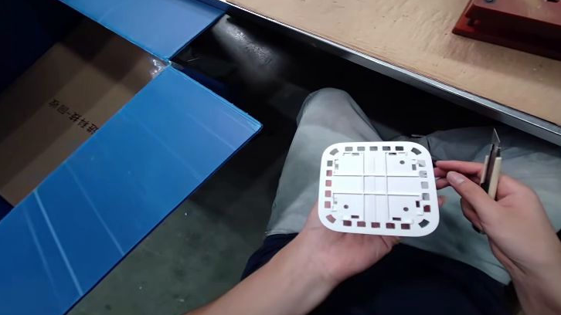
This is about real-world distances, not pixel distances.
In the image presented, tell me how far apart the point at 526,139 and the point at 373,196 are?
37.7 cm

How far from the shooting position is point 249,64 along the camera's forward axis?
1036mm

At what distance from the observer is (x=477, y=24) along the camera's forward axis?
0.21 metres

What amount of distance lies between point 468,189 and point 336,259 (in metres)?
0.15

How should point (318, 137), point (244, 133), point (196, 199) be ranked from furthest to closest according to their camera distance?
1. point (196, 199)
2. point (318, 137)
3. point (244, 133)

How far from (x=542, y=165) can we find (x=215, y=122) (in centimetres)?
46.7

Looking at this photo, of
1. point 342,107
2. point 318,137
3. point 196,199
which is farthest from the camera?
point 196,199

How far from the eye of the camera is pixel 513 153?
33.3 cm

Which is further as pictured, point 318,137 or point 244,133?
point 318,137

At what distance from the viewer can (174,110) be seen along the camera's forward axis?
14.76 inches

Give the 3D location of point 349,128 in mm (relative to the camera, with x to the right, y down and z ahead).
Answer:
(134, -75, 471)

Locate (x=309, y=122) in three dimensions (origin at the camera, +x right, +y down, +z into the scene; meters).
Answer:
(0.059, -0.095, 0.497)

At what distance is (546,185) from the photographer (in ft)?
0.97

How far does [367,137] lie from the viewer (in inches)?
18.37

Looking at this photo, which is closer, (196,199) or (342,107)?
(342,107)

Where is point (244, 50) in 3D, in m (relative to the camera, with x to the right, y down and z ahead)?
(-0.164, -0.614, 1.033)

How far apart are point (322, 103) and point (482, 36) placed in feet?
1.10

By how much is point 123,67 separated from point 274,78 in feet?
1.79

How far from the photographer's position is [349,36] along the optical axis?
272 millimetres

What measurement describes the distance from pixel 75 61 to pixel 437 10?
817 millimetres

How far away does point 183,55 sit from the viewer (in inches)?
43.89

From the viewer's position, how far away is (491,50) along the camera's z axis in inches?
8.67
